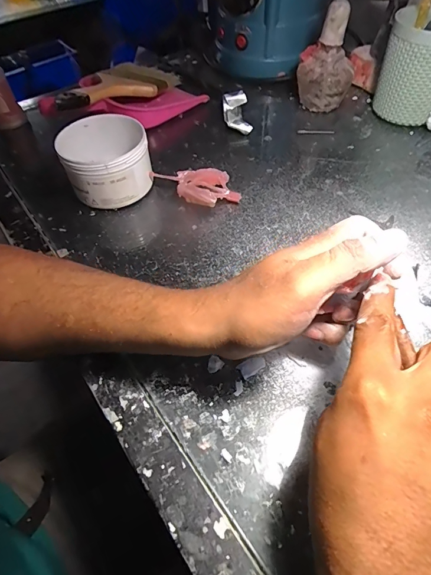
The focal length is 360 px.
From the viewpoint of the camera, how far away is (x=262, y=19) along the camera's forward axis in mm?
497

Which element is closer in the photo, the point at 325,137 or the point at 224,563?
the point at 224,563

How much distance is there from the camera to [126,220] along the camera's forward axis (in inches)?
15.11

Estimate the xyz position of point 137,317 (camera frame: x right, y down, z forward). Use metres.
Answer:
(-0.049, 0.019, 0.226)

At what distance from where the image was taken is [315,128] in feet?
1.59

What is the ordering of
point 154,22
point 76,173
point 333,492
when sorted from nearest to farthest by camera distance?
point 333,492 → point 76,173 → point 154,22

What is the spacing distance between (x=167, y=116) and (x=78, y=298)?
14.36 inches

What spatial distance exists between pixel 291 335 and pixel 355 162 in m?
0.32

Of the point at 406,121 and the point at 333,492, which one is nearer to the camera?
the point at 333,492

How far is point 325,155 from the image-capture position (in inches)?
17.42

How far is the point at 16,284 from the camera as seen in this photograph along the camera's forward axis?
250 mm

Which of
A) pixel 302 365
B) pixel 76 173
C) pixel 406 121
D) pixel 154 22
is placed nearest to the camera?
pixel 302 365

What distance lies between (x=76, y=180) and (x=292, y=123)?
299 mm

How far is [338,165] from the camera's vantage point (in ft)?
1.41

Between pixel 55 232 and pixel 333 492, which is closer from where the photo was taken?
pixel 333 492

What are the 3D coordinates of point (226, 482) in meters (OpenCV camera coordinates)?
(0.007, 0.127, 0.233)

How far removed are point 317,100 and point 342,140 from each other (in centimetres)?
7.6

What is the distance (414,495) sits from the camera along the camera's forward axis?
0.14m

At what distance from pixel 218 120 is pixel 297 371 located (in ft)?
1.20

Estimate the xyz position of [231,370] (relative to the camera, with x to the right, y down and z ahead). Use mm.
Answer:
(12, 63, 274)

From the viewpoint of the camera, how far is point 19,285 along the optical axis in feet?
0.82

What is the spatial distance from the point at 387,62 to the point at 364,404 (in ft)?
1.51

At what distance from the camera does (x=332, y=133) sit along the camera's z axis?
1.565 feet
